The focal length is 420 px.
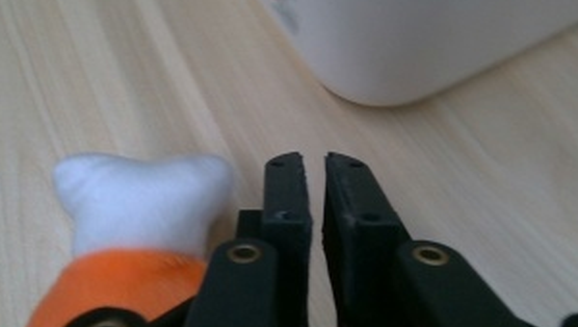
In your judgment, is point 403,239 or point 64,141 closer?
point 403,239

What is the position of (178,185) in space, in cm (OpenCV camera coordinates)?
(-3.2, 0.6, 11.9)

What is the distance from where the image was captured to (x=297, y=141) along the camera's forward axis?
16.5 cm

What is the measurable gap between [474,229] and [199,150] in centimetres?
10.6

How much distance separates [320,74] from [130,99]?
8.5cm

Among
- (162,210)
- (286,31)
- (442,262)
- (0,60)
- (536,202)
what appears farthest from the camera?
(0,60)

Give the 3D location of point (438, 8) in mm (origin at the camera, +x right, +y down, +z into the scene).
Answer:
(42, -44, 120)

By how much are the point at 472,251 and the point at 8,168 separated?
0.18 metres

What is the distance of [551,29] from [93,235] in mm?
179

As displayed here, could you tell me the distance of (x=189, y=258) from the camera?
0.12m

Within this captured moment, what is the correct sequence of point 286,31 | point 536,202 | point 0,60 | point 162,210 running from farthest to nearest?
point 0,60 → point 286,31 → point 536,202 → point 162,210

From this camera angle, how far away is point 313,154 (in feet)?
0.53

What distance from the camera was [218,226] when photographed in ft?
0.49

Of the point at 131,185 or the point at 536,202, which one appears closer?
the point at 131,185

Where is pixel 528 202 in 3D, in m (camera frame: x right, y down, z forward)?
(0.083, 0.014, 0.149)

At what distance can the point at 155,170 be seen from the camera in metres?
0.12

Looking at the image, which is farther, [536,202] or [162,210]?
[536,202]

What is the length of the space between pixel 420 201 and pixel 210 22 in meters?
0.12

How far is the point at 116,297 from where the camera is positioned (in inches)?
3.60

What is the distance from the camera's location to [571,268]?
139 millimetres

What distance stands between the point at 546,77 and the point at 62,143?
0.20m

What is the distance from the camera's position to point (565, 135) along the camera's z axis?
15.8 cm

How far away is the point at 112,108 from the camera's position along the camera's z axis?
179 mm
